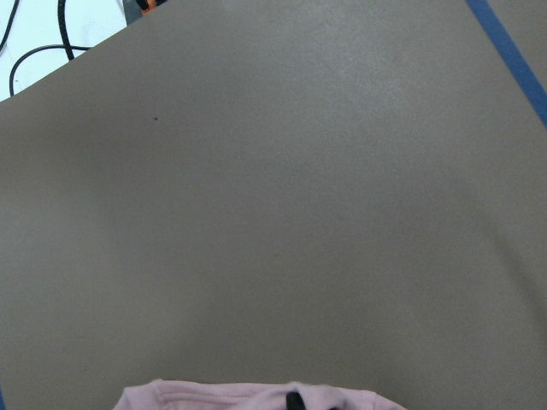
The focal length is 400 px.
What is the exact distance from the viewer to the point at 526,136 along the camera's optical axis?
22.2 cm

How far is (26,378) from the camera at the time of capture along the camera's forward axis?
273 mm

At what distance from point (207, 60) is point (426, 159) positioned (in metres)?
0.161

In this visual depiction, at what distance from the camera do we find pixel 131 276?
0.872 feet

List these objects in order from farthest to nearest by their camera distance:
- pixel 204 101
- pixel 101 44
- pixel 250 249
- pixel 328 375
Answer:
pixel 101 44 → pixel 204 101 → pixel 250 249 → pixel 328 375

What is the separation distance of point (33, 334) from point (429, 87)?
31.1 centimetres

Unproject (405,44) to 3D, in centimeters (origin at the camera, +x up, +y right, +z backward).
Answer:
(9.8, 8.1, -24.5)

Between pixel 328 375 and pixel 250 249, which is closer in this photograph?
pixel 328 375

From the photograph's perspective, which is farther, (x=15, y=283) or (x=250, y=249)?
(x=15, y=283)

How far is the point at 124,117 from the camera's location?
0.932 feet

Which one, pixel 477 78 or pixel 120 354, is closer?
pixel 477 78

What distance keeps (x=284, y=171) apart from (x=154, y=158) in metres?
0.093

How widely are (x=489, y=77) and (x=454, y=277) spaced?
118 mm

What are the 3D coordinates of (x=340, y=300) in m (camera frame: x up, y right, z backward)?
(-0.057, 0.039, -0.233)

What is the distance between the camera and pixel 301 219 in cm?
24.5

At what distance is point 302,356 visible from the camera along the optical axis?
9.19 inches

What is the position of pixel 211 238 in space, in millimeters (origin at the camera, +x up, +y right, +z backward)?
(-23, -41, -256)

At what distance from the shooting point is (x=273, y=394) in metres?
0.230

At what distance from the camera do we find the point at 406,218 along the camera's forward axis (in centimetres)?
23.1

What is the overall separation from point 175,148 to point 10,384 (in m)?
0.203

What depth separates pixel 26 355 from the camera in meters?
0.276

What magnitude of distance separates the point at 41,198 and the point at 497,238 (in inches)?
12.00

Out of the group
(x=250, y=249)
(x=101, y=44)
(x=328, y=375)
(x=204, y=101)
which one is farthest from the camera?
(x=101, y=44)
